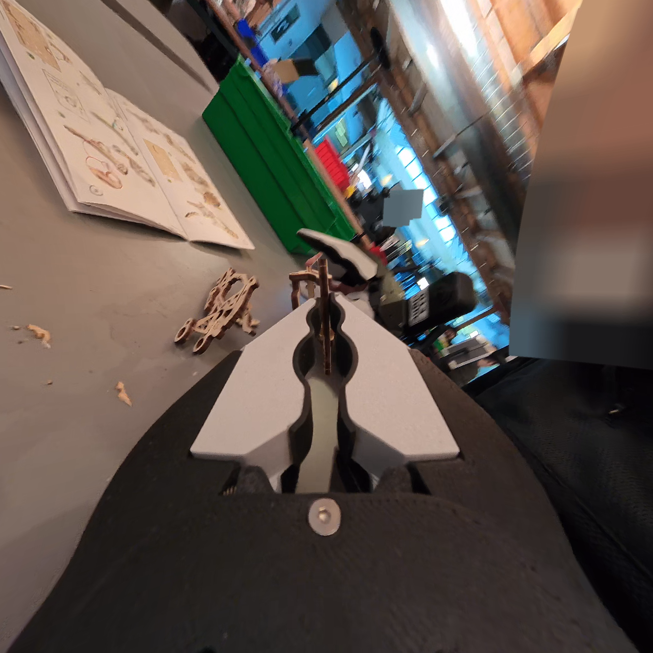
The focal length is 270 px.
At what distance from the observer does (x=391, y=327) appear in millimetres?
307

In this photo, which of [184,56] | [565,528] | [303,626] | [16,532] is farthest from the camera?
[184,56]

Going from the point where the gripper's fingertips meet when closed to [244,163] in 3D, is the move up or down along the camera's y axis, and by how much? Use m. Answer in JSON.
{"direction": "up", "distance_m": 0.249}

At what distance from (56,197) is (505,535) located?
23.6 centimetres

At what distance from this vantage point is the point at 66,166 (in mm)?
154

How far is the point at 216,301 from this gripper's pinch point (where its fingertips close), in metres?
0.099

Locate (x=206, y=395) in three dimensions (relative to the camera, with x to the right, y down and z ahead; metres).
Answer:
(-0.034, 0.020, 0.078)

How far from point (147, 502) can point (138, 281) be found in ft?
0.507

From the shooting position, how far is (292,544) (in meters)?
0.046

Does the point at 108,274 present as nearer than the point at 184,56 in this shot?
Yes

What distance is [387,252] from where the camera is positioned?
320.3 centimetres

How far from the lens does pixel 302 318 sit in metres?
0.112

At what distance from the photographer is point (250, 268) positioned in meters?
0.311

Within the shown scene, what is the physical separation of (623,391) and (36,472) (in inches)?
14.14

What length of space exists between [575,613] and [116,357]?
0.172m

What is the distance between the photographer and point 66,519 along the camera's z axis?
93 mm

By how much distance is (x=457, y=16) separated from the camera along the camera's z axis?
2.866m

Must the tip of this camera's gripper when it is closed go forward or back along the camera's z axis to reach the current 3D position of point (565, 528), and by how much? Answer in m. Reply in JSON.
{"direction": "forward", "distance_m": 0.028}

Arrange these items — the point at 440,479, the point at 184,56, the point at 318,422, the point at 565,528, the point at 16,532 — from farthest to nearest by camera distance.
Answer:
the point at 184,56, the point at 318,422, the point at 565,528, the point at 16,532, the point at 440,479

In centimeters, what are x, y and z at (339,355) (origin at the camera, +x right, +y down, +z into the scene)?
(0.5, 1.1, 10.4)

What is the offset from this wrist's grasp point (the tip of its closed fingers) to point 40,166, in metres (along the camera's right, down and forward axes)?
(-0.160, -0.074, 0.002)

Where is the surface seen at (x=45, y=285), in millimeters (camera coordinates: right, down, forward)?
(-128, -19, 125)

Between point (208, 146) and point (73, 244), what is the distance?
339 mm

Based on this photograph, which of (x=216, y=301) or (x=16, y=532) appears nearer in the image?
(x=16, y=532)

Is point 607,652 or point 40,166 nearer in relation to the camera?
point 607,652

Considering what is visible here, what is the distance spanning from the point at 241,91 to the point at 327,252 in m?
0.342

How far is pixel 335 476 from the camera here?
242 mm
